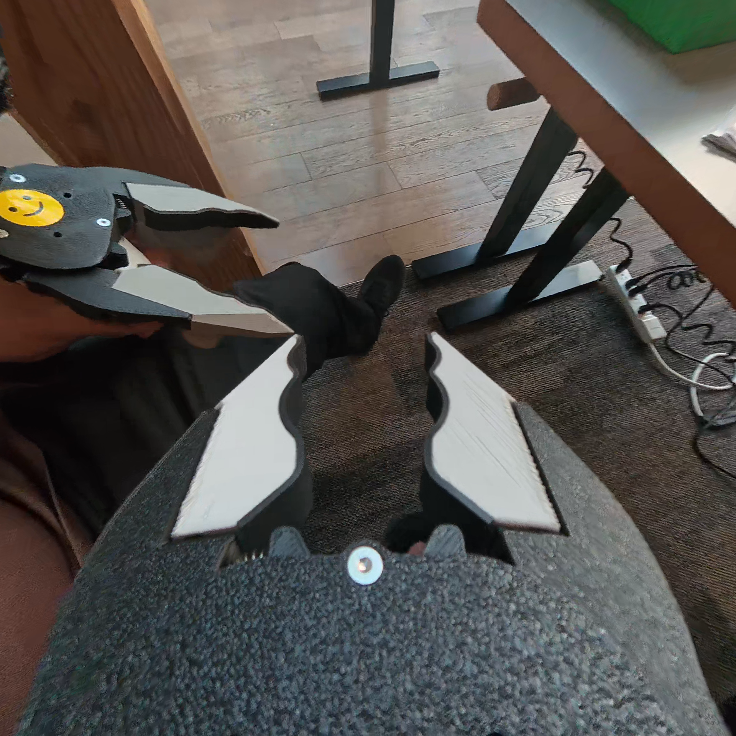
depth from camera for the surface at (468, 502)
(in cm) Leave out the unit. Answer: 6.6
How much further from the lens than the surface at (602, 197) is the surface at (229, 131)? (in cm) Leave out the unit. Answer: 65.3
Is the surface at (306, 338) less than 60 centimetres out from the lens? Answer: yes
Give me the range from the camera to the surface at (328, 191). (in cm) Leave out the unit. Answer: 114.6
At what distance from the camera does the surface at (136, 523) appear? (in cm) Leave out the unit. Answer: 6.1
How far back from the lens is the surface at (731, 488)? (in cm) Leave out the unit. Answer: 79.3
